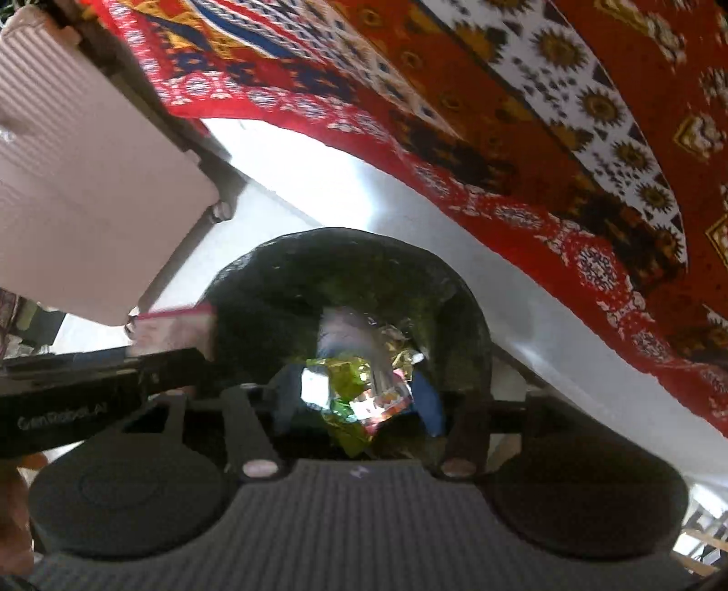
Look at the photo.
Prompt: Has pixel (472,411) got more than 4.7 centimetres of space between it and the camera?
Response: yes

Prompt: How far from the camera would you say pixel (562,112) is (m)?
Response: 0.085 metres, roughly.

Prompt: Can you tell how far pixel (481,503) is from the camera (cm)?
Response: 4.6 centimetres, roughly.

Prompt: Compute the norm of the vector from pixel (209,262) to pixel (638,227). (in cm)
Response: The distance is about 89.0 centimetres.

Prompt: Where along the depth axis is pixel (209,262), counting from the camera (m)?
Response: It's about 0.828 metres away.

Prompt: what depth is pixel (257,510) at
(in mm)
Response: Maybe 44 millimetres.

